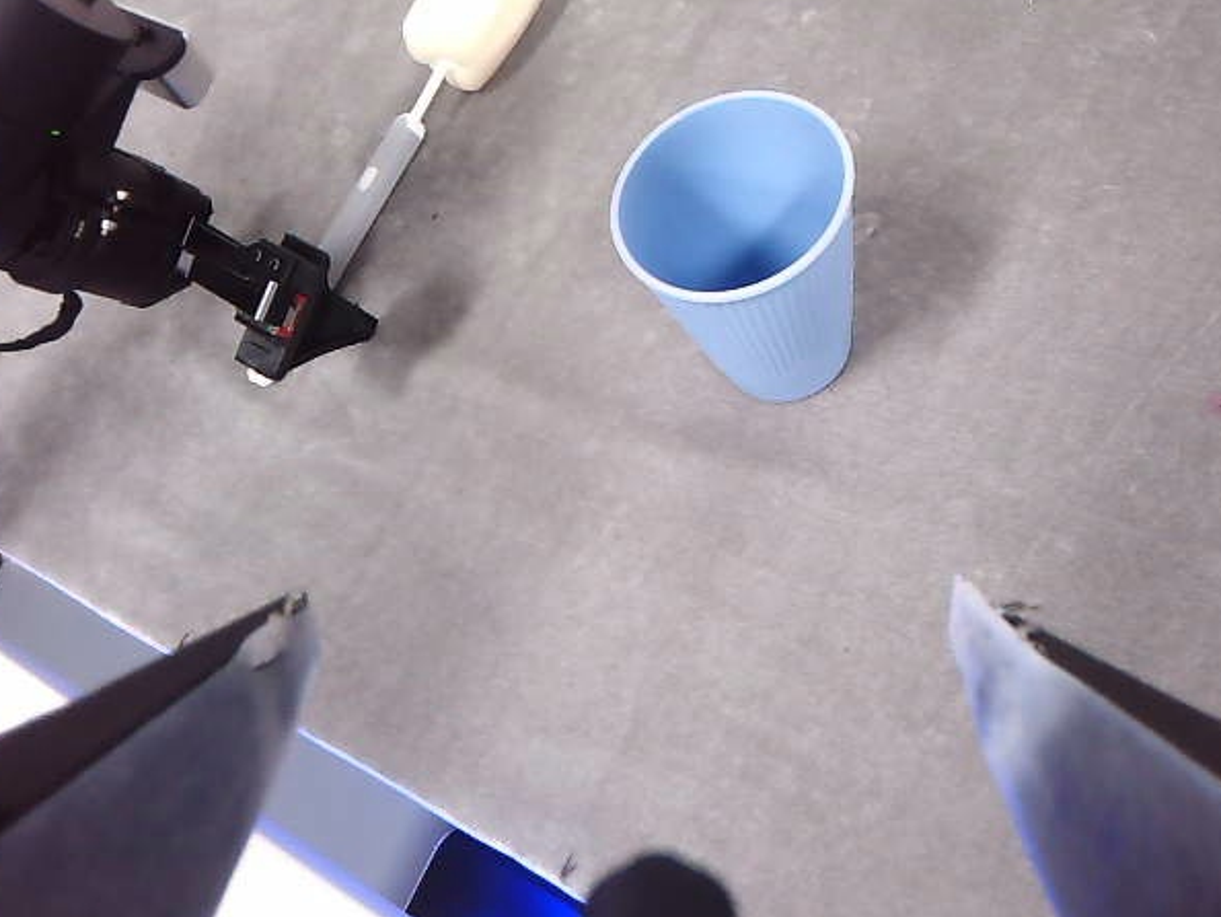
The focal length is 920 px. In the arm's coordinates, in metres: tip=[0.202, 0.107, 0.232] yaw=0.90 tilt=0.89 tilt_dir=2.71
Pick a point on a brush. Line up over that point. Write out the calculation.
Brush: pixel (381, 165)
Going straight down, the gripper lands at: (814, 805)
Offset right in the image ~ -0.205 m
Offset up in the image ~ 0.325 m
Image right, in the arm's axes = (cos(yaw), sin(yaw)) = (cos(0.90), sin(0.90)) = (0.622, 0.783)
Image up, in the arm's axes = (-sin(yaw), cos(yaw)) = (-0.783, 0.622)
Move = offset right * image right + offset up * image up = -0.205 * (0.622, 0.783) + 0.325 * (-0.783, 0.622) = (-0.382, 0.042) m
New position = tip + move = (0.202, 0.107) + (-0.382, 0.042) = (-0.180, 0.149) m
Length of the move = sqrt((-0.382)**2 + 0.042**2) = 0.384 m
Lined up to begin with (within 0.02 m)? 0.384 >= 0.02, so no
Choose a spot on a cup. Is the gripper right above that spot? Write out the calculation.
Cup: pixel (741, 237)
Going straight down, the gripper lands at: (814, 805)
Offset right in the image ~ -0.006 m
Offset up in the image ~ 0.204 m
Image right, in the arm's axes = (cos(yaw), sin(yaw)) = (cos(0.90), sin(0.90)) = (0.622, 0.783)
Image up, in the arm's axes = (-sin(yaw), cos(yaw)) = (-0.783, 0.622)
Move = offset right * image right + offset up * image up = -0.006 * (0.622, 0.783) + 0.204 * (-0.783, 0.622) = (-0.163, 0.122) m
New position = tip + move = (0.202, 0.107) + (-0.163, 0.122) = (0.039, 0.229) m
Length of the move = sqrt((-0.163)**2 + 0.122**2) = 0.204 m
Lined up (within 0.02 m)? 0.204 >= 0.02, so no
